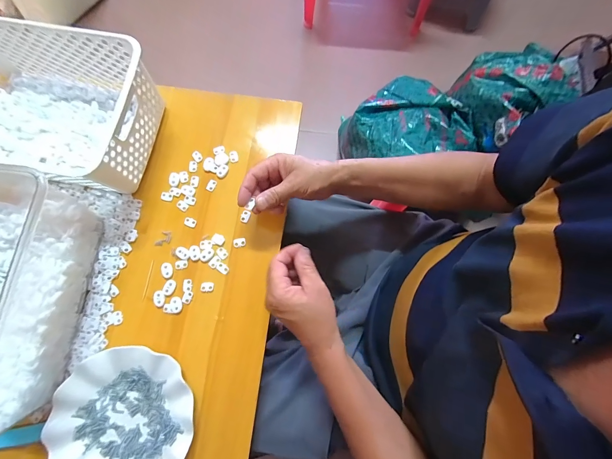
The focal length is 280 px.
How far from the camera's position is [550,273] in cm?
21.3

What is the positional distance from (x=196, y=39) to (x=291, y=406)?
1757 mm

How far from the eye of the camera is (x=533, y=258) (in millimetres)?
229

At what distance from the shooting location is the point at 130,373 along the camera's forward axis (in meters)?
0.384

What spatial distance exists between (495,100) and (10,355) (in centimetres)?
104.1

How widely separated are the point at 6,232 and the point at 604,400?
62.3 cm

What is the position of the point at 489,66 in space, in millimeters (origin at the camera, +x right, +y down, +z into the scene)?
(485, -429, 742)

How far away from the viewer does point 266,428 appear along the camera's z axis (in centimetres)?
40.9

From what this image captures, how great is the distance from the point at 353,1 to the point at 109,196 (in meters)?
1.202

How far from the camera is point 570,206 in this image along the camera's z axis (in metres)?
0.219

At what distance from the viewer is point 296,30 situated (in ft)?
4.859

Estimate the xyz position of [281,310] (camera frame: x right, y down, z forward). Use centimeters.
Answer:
(-2.9, 9.4, 32.6)

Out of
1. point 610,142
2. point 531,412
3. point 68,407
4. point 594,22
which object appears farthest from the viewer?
point 594,22

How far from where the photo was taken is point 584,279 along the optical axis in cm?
18.7

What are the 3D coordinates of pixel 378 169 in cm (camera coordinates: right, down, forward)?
(10.0, -8.2, 38.8)

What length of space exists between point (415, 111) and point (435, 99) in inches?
2.68

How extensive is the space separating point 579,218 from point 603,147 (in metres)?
0.056

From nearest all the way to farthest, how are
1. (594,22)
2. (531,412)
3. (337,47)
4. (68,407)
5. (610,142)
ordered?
(531,412)
(610,142)
(68,407)
(337,47)
(594,22)

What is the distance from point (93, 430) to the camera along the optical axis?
37.4cm

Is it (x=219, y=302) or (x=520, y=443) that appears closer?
(x=520, y=443)

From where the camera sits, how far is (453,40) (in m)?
1.129

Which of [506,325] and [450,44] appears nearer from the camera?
[506,325]

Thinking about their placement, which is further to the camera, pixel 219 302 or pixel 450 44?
pixel 450 44
